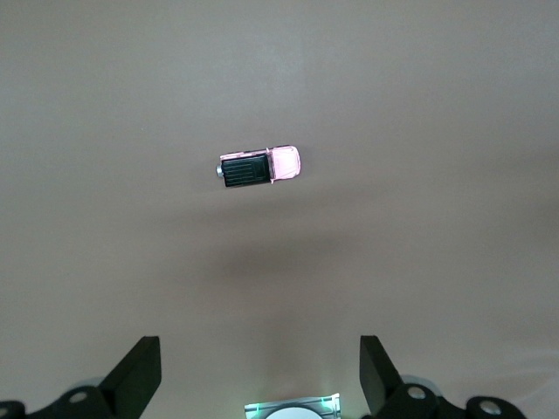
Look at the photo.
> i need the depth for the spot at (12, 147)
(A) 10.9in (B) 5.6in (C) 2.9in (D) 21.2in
(D)
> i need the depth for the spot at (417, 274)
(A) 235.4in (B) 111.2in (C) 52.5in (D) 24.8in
(D)
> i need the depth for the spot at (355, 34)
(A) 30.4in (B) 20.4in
(B)
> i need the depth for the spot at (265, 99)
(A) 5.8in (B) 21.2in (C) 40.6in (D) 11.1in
(B)
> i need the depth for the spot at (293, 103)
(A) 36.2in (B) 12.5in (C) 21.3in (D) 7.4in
(C)
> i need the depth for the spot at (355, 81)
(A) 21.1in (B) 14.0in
(A)
